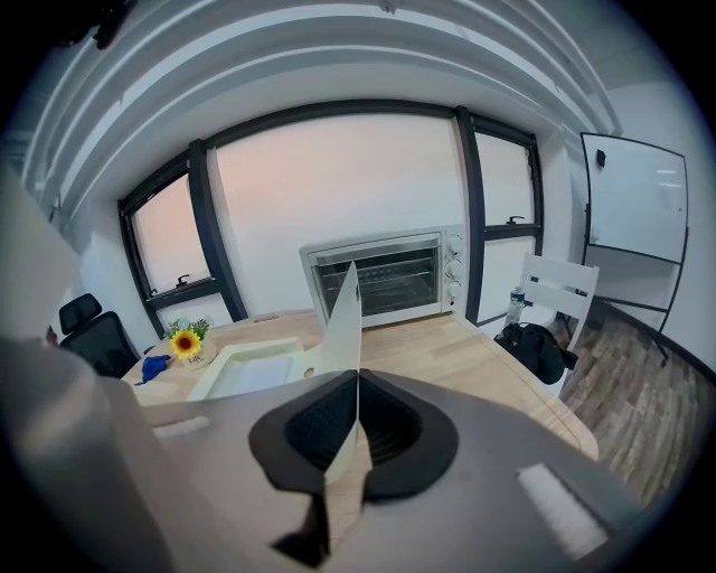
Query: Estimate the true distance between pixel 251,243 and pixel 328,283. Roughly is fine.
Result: approximately 0.76 m
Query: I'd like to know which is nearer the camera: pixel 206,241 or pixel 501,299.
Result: pixel 206,241
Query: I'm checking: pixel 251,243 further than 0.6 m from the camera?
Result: yes
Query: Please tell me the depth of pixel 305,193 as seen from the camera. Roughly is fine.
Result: approximately 0.82 m
